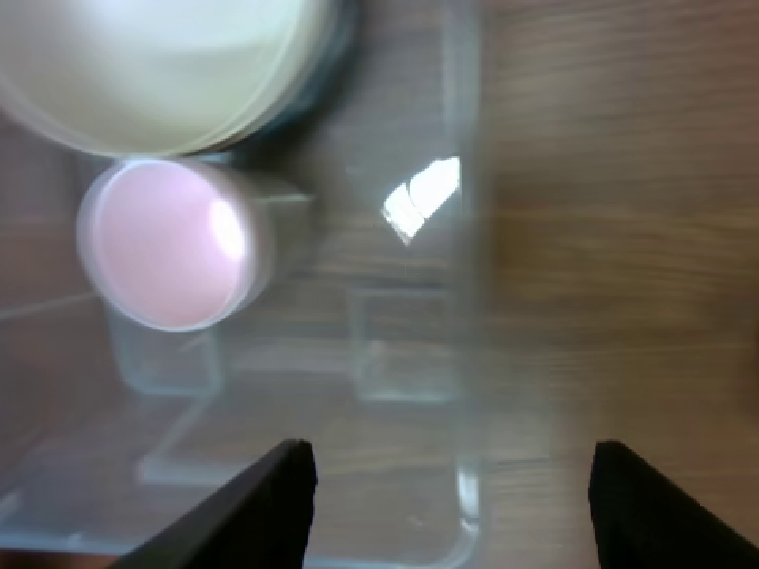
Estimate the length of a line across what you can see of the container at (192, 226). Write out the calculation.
True size: about 7.5 cm
Edge pixels: (174, 331), (205, 163)
Size in the image = sqrt((205 - 174)^2 + (331 - 163)^2) = 171 px
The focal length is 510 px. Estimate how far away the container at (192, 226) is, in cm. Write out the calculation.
Distance from the camera = focal length * true size / size in the image = 510 * 7.5 / 171 = 22.4 cm
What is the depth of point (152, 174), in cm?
21.7
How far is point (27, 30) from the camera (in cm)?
23.9
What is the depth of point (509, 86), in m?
0.292
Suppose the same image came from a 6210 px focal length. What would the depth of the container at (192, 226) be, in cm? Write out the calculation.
Distance from the camera = focal length * true size / size in the image = 6210 * 7.5 / 171 = 272.4 cm
